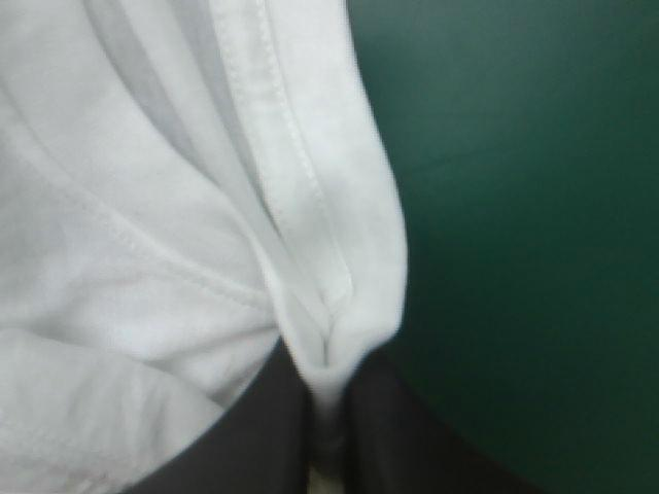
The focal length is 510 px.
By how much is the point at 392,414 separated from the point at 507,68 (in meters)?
0.07

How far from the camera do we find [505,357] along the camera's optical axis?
117 mm

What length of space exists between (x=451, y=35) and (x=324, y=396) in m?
0.07

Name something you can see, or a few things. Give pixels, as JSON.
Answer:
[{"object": "T-shirt", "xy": [153, 207]}]

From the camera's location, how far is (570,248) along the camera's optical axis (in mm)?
109

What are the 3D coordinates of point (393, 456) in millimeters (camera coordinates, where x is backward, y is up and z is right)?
(-66, -30, 9)

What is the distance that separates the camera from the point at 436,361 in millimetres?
117

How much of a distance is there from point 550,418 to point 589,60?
0.08 m

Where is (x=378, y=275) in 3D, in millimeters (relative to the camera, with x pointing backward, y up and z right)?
(-103, -11, 11)

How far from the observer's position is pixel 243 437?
71mm

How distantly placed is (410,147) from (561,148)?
0.03 metres

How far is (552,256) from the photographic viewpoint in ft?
0.36

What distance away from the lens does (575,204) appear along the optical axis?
0.11m

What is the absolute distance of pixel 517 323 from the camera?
0.374 feet

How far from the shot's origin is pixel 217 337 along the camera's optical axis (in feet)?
0.39
